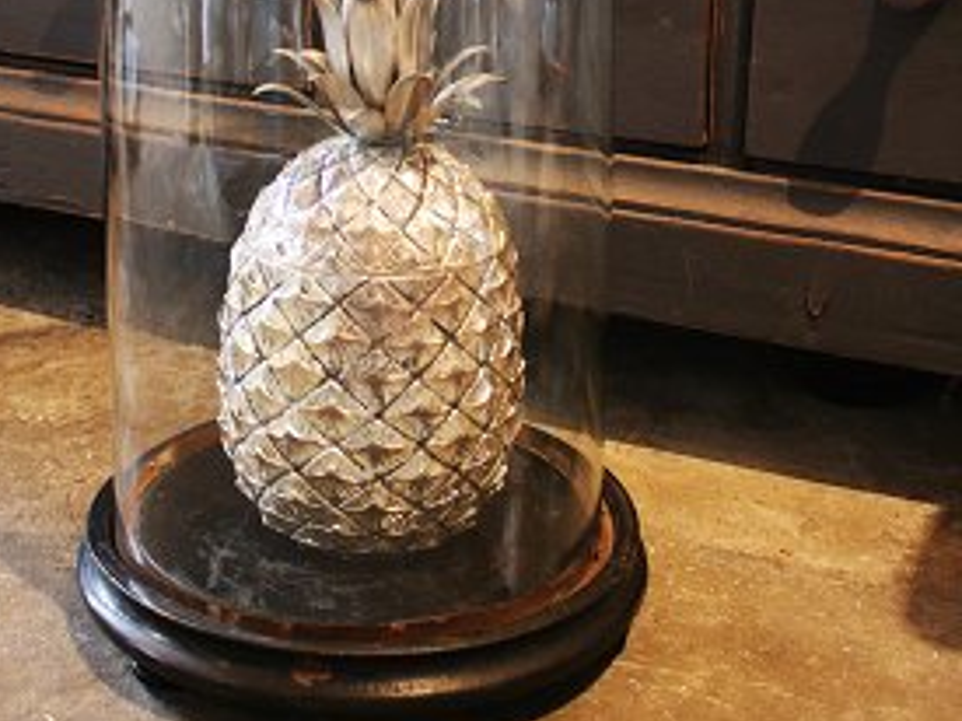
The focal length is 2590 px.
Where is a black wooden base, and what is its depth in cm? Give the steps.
Location: (372, 663)
Endpoints: (113, 635), (624, 635)
Apparent span = 624 - 113 = 511 px
Real span: about 20.0 cm
Depth = focal length * real span / apparent span = 2590 * 20.0 / 511 = 101.4 cm
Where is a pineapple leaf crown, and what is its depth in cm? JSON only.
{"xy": [383, 47], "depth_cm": 107.3}
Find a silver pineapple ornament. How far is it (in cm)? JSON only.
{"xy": [376, 288], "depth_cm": 105.0}
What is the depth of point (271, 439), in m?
1.06
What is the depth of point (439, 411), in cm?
105.4
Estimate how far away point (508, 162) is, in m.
1.23
